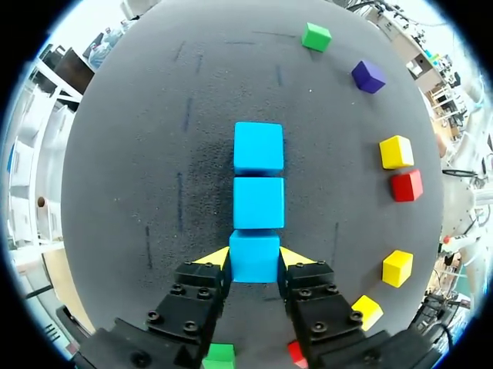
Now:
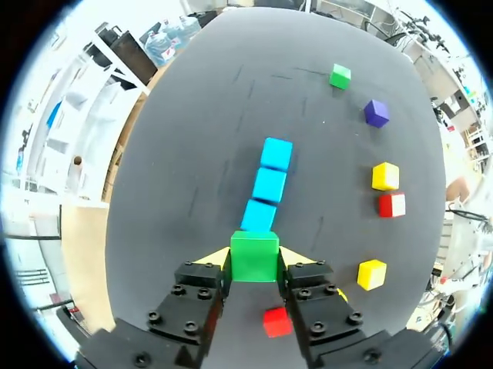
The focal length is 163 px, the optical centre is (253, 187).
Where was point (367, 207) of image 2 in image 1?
[382, 193]
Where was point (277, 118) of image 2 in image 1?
[245, 93]
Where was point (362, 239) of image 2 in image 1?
[382, 232]
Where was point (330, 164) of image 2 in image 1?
[332, 146]
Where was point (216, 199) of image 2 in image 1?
[180, 236]
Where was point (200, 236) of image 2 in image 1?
hidden
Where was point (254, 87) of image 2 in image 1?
[205, 60]
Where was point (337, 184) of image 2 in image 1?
[346, 173]
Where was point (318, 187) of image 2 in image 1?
[325, 183]
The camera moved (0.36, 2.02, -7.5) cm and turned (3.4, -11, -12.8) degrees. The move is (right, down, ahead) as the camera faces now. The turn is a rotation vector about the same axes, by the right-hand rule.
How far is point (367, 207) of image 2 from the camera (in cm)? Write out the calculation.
In image 1: (382, 193)
Lens distortion: too large to triangulate
Depth ≈ 18.1 cm
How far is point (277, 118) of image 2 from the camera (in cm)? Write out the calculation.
In image 1: (245, 93)
Lens distortion: too large to triangulate
Depth ≈ 20.9 cm
